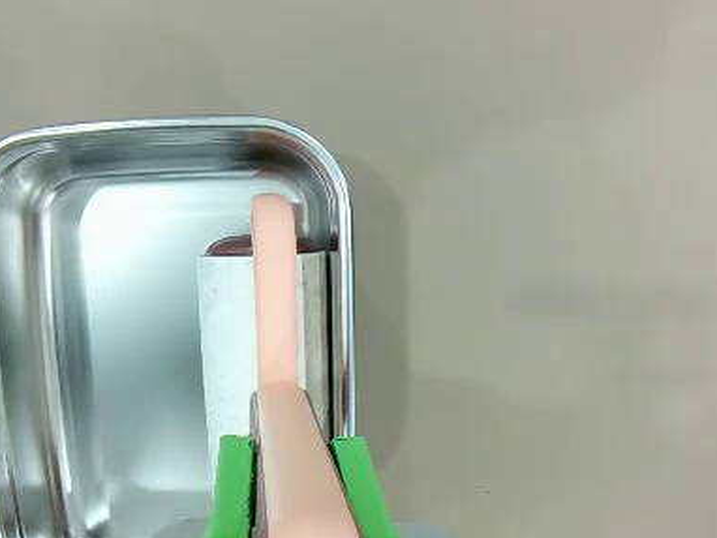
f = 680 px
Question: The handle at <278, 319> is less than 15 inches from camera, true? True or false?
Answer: True

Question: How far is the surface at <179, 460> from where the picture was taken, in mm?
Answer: The camera is 261 millimeters from the surface at <179, 460>.

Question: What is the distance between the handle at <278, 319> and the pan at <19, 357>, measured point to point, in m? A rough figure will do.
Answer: My estimate is 0.12 meters.

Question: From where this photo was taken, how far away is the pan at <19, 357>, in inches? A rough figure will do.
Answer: Approximately 9 inches.

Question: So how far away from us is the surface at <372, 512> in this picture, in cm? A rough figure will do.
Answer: Approximately 12 centimeters.

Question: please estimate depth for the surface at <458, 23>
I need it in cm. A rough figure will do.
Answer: 26 centimeters or so.

